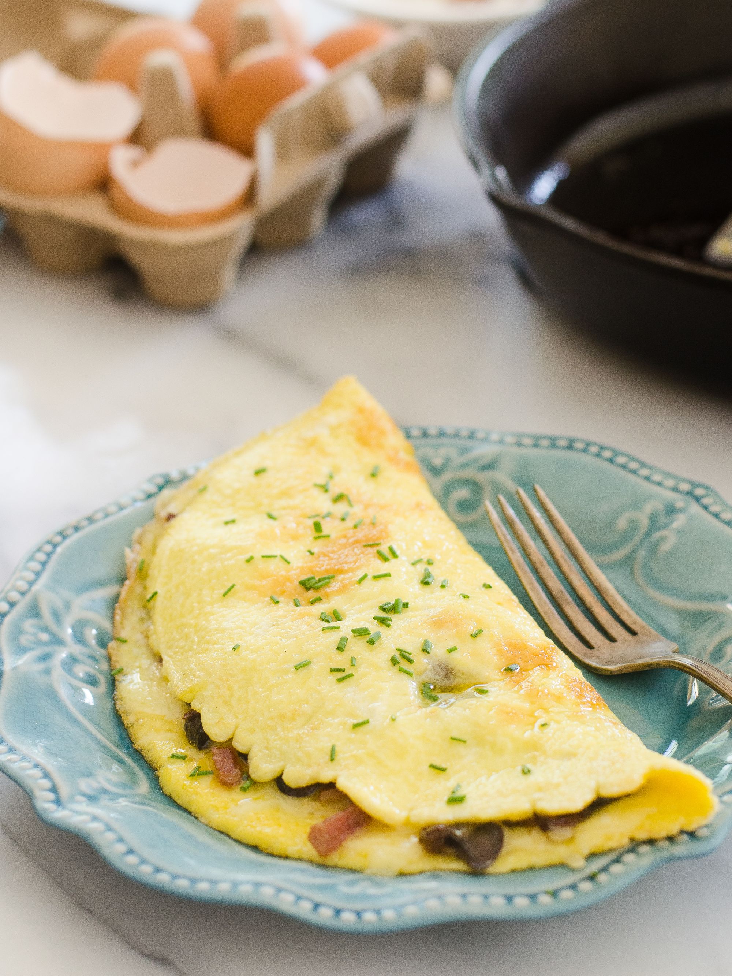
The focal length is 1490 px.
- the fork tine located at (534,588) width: 4mm
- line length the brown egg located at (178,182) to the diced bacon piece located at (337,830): 273mm
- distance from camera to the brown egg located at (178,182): 514mm
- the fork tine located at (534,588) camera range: 381mm
